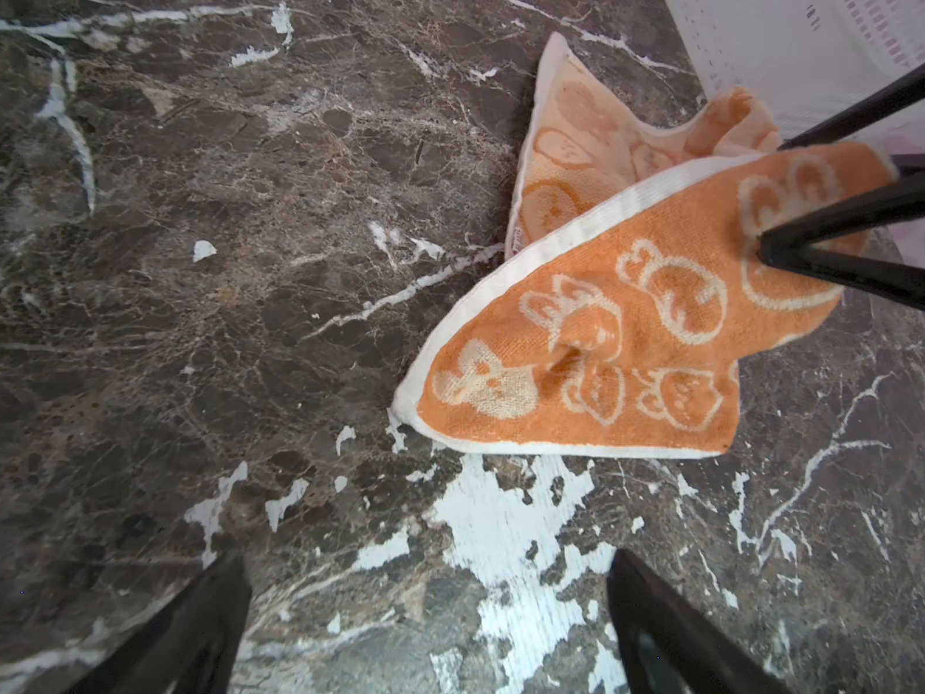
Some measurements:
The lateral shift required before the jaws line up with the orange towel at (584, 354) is 8.1 centimetres right.
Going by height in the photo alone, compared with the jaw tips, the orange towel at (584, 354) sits higher.
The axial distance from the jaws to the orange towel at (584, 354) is 10.9 centimetres.
